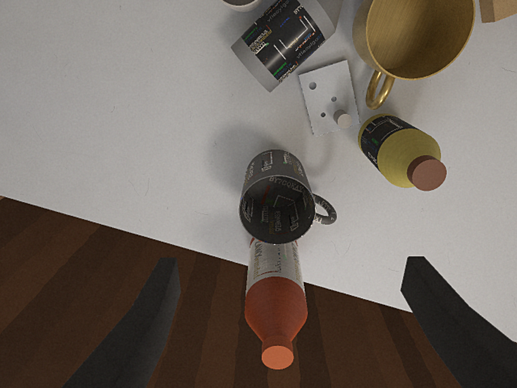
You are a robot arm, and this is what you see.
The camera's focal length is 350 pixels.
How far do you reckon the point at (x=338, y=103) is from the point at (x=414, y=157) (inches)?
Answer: 5.2
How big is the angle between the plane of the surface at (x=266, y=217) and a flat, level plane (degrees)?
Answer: 89
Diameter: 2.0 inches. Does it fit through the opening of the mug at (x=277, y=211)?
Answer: yes
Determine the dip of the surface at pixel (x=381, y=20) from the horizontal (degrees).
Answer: 0
